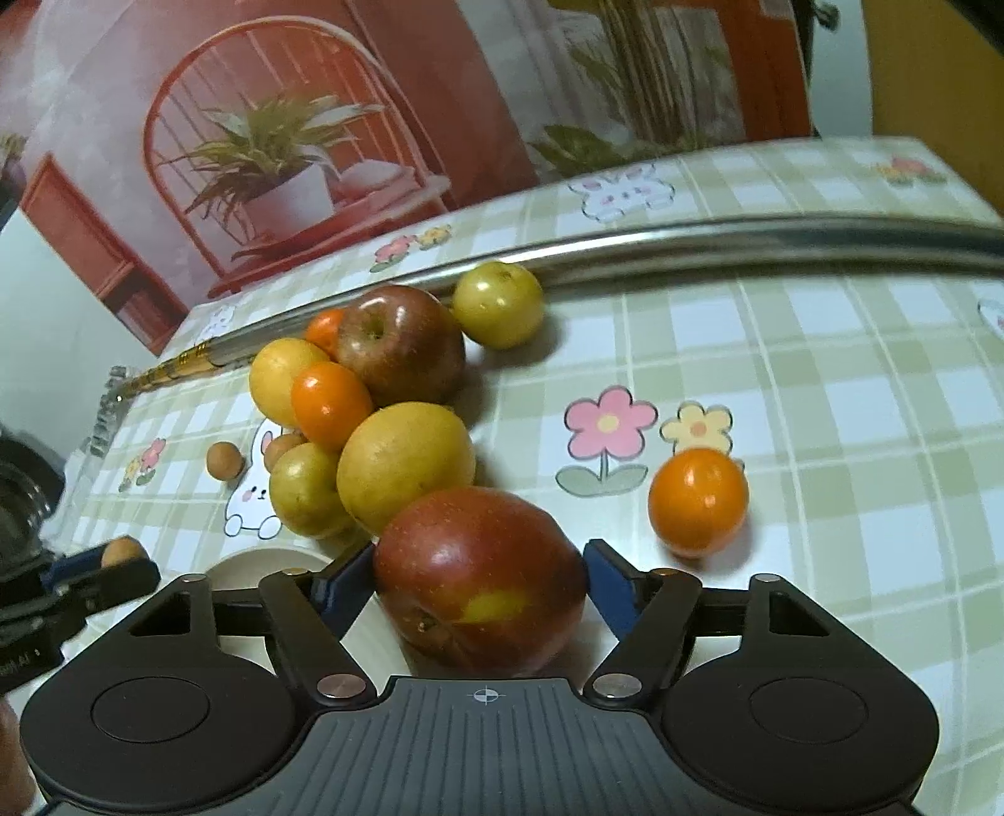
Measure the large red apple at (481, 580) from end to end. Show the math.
Real size ≈ 5.8 cm
Edges: (383, 531), (575, 628)
Size in pixels = √((575 − 383)² + (628 − 531)²) = 215 px
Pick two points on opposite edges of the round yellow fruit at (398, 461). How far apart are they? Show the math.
Real size ≈ 5.7 cm
Edges: (339, 493), (464, 426)
Size in pixels = √((464 − 339)² + (493 − 426)²) = 142 px
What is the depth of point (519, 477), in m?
0.20
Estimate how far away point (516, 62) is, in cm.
41.0
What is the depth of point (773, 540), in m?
0.14
